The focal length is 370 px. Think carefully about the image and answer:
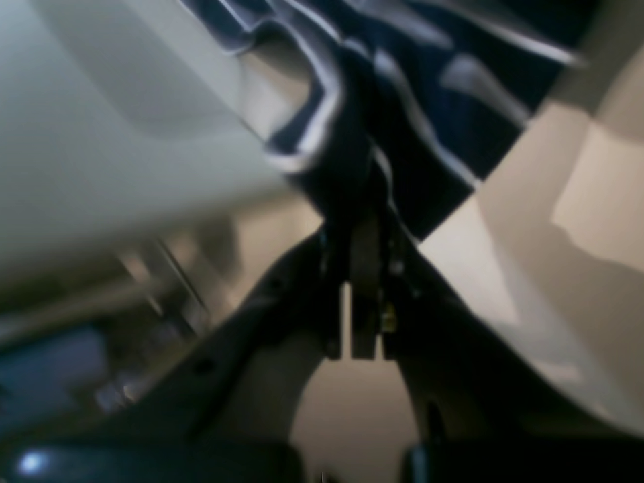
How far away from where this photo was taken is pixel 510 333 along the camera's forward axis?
22.5 centimetres

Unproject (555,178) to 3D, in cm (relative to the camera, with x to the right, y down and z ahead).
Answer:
(11.6, -3.1, 17.0)

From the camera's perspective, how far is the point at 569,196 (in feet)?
0.55

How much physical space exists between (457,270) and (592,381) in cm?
9.9

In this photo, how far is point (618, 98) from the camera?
5.47 inches

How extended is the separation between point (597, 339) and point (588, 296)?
1.05 inches

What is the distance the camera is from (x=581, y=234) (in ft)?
0.56

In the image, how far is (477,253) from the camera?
22.4 cm

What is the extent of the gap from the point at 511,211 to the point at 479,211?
0.02 metres

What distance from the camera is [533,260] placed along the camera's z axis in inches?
7.66

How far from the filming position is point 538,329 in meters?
0.21

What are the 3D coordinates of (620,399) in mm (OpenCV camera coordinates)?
(165, 88, 184)

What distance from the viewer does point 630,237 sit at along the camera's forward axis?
0.15 metres

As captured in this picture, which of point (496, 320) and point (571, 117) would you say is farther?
point (496, 320)

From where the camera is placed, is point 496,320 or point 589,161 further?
point 496,320

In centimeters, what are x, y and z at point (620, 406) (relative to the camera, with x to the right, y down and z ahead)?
(16.7, 9.2, 18.5)

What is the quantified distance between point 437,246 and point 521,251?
0.198ft

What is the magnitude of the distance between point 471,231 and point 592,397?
119 millimetres

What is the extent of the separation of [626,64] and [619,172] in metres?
0.04

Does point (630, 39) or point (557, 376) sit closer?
point (630, 39)

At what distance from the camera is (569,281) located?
0.18 meters
